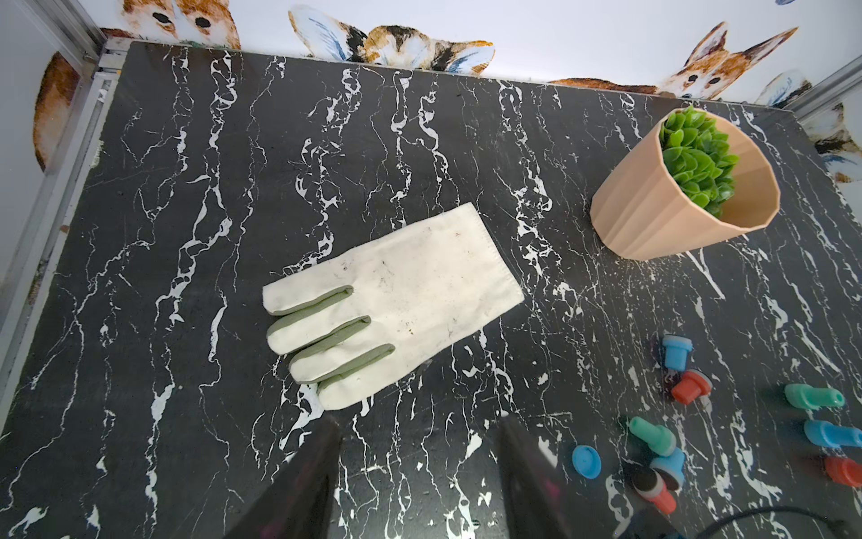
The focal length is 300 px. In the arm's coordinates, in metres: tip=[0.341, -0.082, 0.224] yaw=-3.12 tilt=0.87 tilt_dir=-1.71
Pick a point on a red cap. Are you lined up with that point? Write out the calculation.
Red cap: at (696, 386)
Spot straight below the gripper: (381, 408)
Gap right in the picture ≈ 0.339 m
Gap up in the picture ≈ 0.017 m
Picture right, in the arm's axes = (cos(yaw), sin(yaw)) = (cos(-3.12), sin(-3.12)) = (-1.000, -0.022)
Picture up, in the arm's axes = (-sin(yaw), cos(yaw)) = (0.022, -1.000)
Move = gap right × picture right + gap up × picture up = 0.339 × (-1.000, -0.022) + 0.017 × (0.022, -1.000) = (-0.339, -0.024) m
Target = tip + move = (0.341, -0.082) + (-0.339, -0.024) = (0.002, -0.106) m
Length of the move = √((-0.339)² + (-0.024)²) = 0.340 m
Lined up (within 0.02 m)? 0.340 ≥ 0.02, so no
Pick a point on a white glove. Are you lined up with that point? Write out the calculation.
White glove: at (381, 306)
Spot straight below the gripper: (381, 408)
Gap right in the picture ≈ -0.004 m
Gap up in the picture ≈ 0.091 m
Picture right, in the arm's axes = (cos(yaw), sin(yaw)) = (cos(-3.12), sin(-3.12)) = (-1.000, -0.022)
Picture up, in the arm's axes = (-sin(yaw), cos(yaw)) = (0.022, -1.000)
Move = gap right × picture right + gap up × picture up = -0.004 × (-1.000, -0.022) + 0.091 × (0.022, -1.000) = (0.006, -0.091) m
Target = tip + move = (0.341, -0.082) + (0.006, -0.091) = (0.347, -0.173) m
Length of the move = √(0.006² + (-0.091)²) = 0.091 m
Lined up (within 0.02 m)? 0.091 ≥ 0.02, so no
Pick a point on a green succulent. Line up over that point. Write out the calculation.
Green succulent: at (698, 161)
Spot straight below the gripper: (381, 408)
Gap right in the picture ≈ 0.291 m
Gap up in the picture ≈ 0.206 m
Picture right, in the arm's axes = (cos(yaw), sin(yaw)) = (cos(-3.12), sin(-3.12)) = (-1.000, -0.022)
Picture up, in the arm's axes = (-sin(yaw), cos(yaw)) = (0.022, -1.000)
Move = gap right × picture right + gap up × picture up = 0.291 × (-1.000, -0.022) + 0.206 × (0.022, -1.000) = (-0.286, -0.212) m
Target = tip + move = (0.341, -0.082) + (-0.286, -0.212) = (0.055, -0.294) m
Length of the move = √((-0.286)² + (-0.212)²) = 0.356 m
Already lined up (within 0.02 m)? 0.356 ≥ 0.02, so no
